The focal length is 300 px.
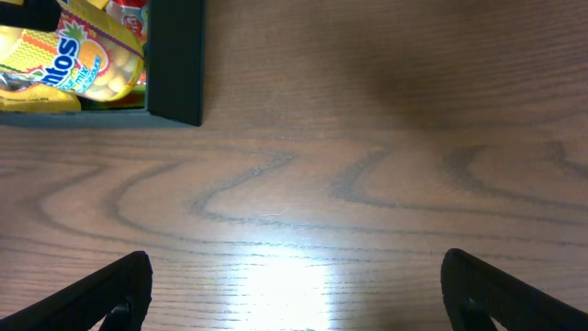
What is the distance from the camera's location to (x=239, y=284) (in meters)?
0.28

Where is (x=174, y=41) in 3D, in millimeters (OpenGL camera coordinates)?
(-95, 100, -241)

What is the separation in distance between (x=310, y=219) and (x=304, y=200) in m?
0.02

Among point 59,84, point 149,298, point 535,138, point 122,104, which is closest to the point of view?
point 149,298

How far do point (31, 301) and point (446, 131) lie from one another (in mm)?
454

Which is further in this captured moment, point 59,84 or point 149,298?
point 59,84

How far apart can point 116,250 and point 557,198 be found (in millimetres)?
404

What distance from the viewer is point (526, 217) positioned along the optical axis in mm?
241

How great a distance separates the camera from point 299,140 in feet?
0.89

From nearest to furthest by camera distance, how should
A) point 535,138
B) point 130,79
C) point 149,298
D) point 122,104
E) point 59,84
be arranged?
1. point 149,298
2. point 59,84
3. point 130,79
4. point 535,138
5. point 122,104

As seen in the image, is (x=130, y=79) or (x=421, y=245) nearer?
(x=130, y=79)

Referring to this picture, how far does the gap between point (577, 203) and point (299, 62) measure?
0.26 meters

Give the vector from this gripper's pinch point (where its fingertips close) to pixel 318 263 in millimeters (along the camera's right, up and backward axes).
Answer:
(25, -54, -174)

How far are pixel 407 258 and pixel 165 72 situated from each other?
251 millimetres

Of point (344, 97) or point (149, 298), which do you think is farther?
point (344, 97)

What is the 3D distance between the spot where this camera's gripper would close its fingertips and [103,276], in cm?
5.2

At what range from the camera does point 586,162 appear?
0.23 metres

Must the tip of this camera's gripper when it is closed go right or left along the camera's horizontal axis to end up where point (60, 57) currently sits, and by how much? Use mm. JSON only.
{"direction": "left", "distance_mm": 128}

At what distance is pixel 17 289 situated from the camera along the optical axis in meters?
0.32

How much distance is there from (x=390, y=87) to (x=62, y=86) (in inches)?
9.46

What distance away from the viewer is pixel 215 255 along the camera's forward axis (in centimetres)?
28.5

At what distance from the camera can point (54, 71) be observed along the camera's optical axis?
0.547ft

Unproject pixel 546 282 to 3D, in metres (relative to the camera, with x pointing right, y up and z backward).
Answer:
(0.205, -0.095, -0.238)

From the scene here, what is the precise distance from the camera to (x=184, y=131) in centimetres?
29.2

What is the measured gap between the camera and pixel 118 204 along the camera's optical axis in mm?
303

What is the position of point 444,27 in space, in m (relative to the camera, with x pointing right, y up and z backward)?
(0.131, 0.117, -0.253)

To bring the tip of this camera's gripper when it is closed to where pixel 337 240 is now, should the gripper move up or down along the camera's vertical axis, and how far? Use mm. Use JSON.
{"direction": "down", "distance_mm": 33}
